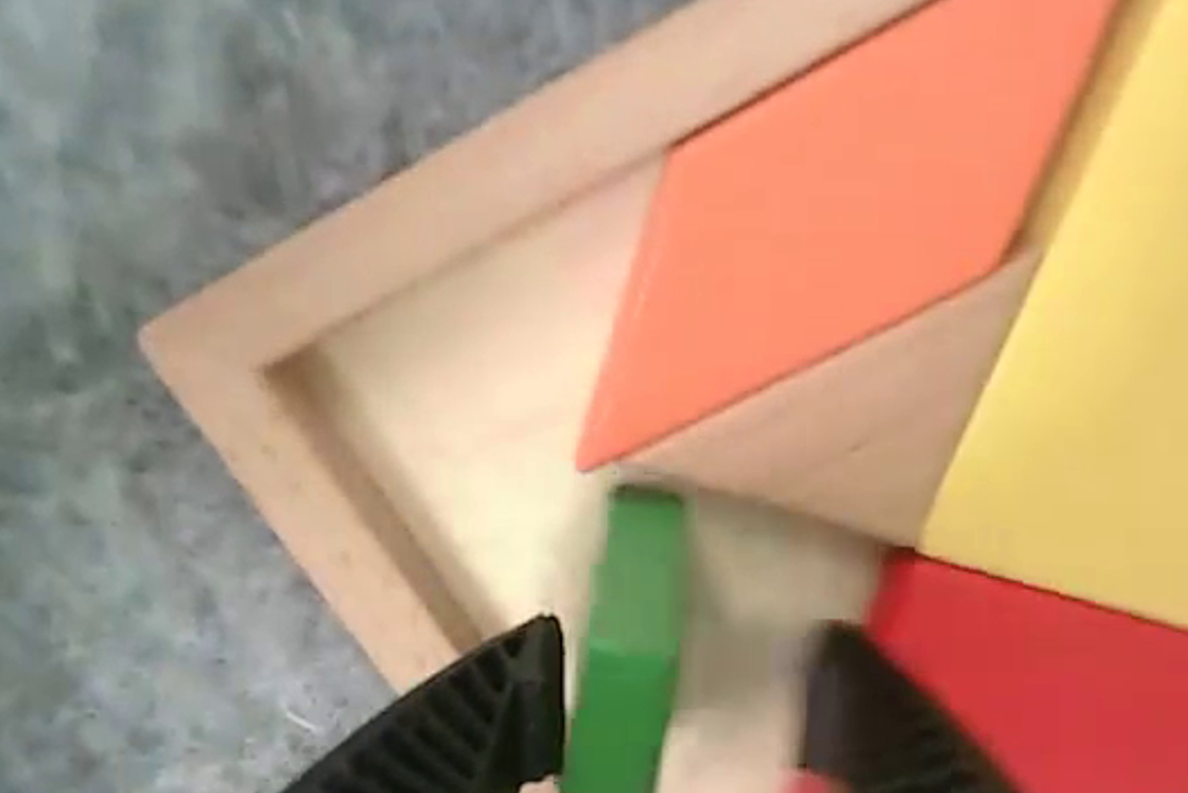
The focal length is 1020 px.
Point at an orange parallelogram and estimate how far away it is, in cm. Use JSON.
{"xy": [850, 202], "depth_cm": 10.4}
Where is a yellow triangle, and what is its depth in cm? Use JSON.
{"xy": [1168, 355], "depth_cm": 10.7}
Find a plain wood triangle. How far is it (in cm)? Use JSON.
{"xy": [850, 437], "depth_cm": 11.3}
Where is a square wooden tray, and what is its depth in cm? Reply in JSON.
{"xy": [240, 380], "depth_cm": 11.6}
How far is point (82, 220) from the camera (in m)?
0.112
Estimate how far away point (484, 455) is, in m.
0.120
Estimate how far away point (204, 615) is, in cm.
13.1
